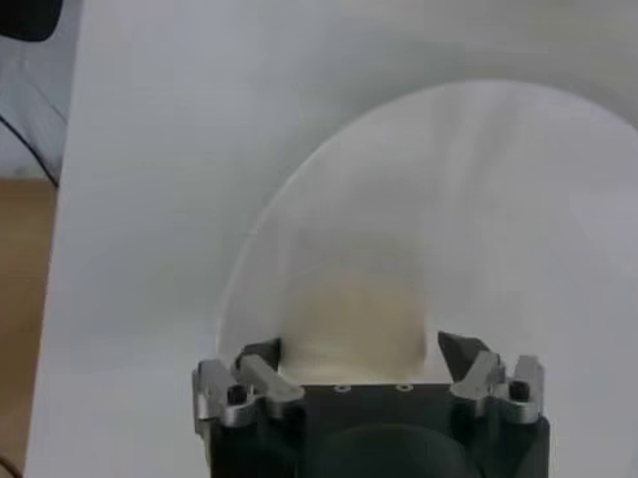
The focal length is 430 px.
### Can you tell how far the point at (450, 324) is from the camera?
248 millimetres, roughly.

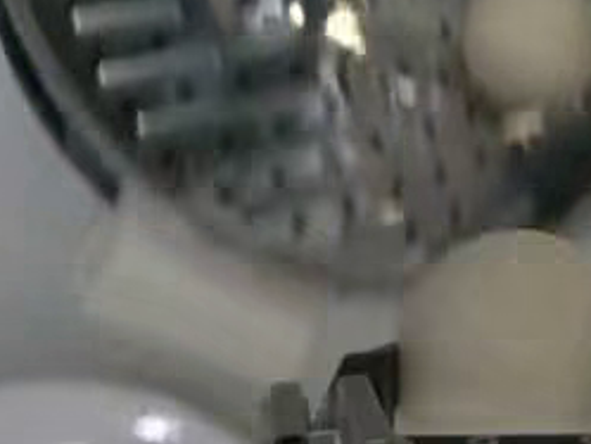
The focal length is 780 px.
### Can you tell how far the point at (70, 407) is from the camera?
443 millimetres, roughly.

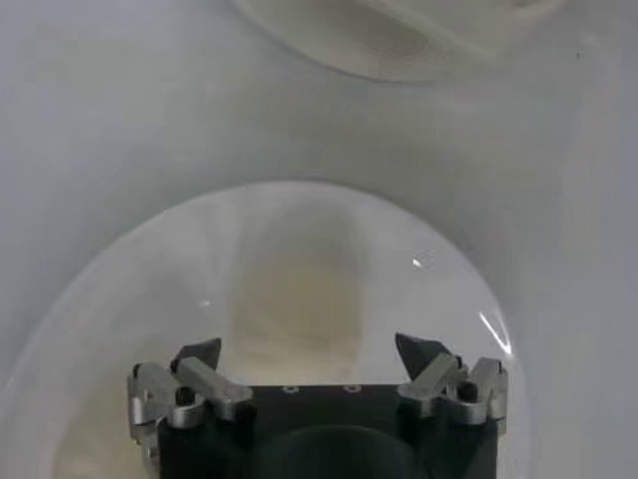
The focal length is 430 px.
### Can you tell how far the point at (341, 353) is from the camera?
266 millimetres, roughly.

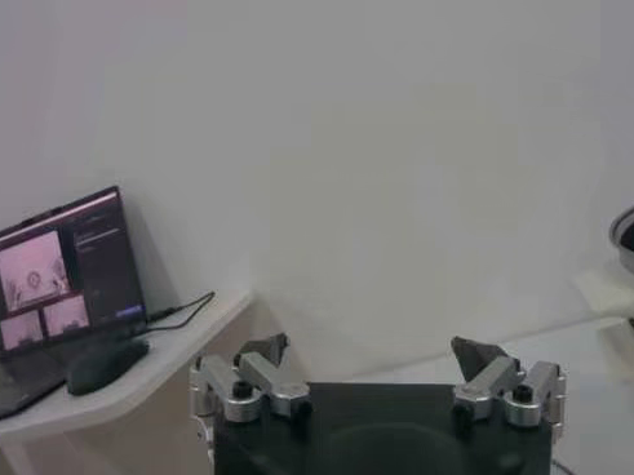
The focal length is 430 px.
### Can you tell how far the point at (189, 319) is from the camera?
695 millimetres, roughly.

